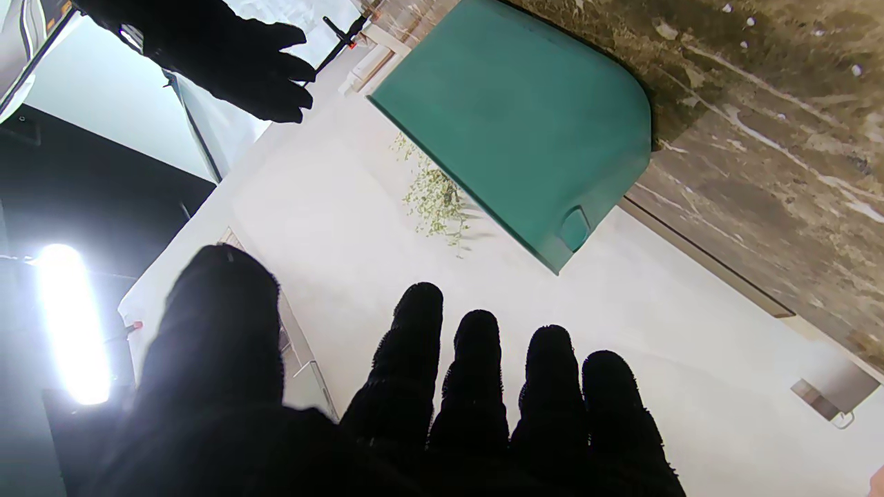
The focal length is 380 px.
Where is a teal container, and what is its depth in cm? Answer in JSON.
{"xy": [516, 105], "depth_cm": 28.8}
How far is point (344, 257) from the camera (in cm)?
82.3
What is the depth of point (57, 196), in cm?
238.8
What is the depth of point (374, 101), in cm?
35.1
